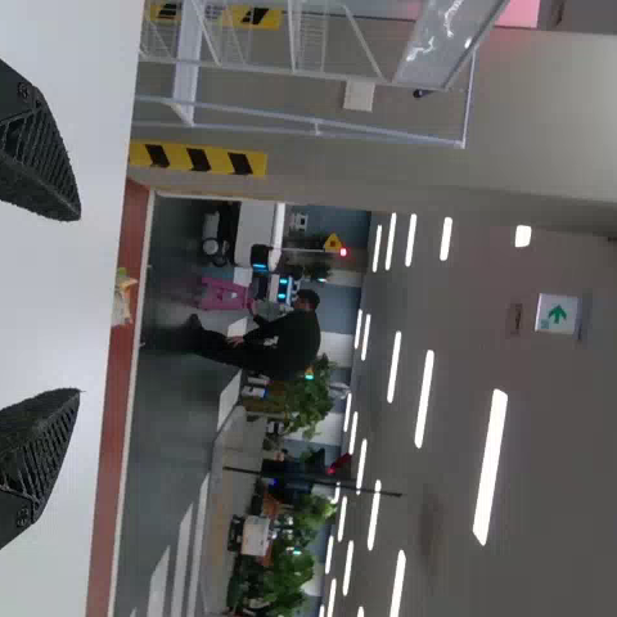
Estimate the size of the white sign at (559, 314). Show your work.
True span ≈ 23.0 cm
Opposite edges: (538, 312), (577, 317)
Span in pixels = √((577 - 538)² + (317 - 312)²) = 39 px
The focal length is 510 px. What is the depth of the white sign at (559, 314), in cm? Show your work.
Depth = focal length × true span / span in pixels = 510 × 23.0 / 39 = 300.8 cm
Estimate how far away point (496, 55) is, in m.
2.07
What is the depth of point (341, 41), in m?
2.15
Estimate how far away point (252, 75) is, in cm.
220.2
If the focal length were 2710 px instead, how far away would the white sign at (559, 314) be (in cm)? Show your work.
Depth = focal length × true span / span in pixels = 2710 × 23.0 / 39 = 1598.2 cm
